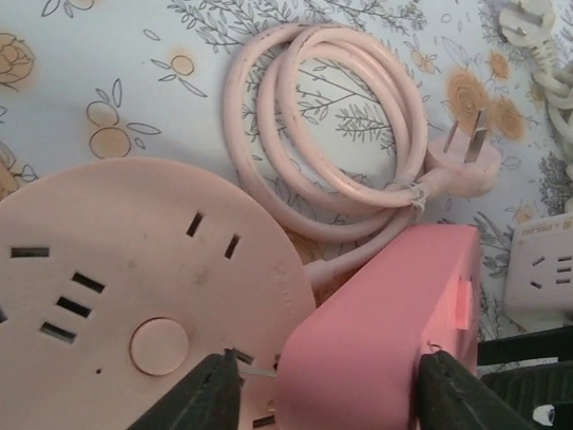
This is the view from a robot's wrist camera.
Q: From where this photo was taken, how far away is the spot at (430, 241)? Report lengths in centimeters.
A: 16.8
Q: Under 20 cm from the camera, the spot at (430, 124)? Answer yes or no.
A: No.
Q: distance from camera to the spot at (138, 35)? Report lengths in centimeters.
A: 16.6
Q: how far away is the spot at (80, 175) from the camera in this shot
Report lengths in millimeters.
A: 116
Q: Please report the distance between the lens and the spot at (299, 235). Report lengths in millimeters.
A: 185
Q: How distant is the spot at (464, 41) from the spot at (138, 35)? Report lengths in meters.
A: 0.208
